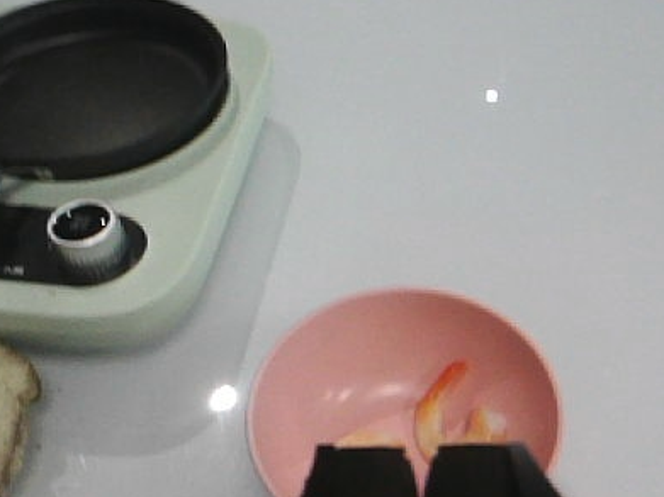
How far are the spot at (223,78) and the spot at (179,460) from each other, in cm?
21.1

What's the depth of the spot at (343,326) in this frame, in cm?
38.2

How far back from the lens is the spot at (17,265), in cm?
41.1

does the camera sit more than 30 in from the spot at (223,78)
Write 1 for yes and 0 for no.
0

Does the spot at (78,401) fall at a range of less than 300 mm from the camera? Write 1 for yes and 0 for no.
0

